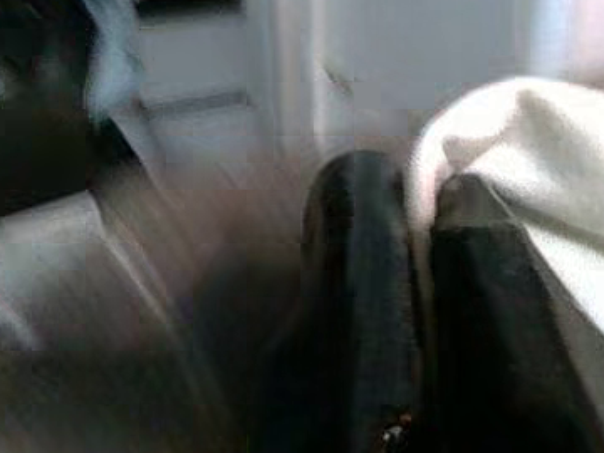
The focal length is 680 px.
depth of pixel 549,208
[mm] Approximately 88 millimeters.
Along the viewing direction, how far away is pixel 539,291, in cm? Approximately 7 centimeters.
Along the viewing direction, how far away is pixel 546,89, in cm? Approximately 10 centimeters.
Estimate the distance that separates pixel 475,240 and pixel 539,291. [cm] Approximately 1 centimeter.
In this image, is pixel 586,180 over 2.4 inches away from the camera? Yep.
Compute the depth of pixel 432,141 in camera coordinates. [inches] Approximately 3 inches.
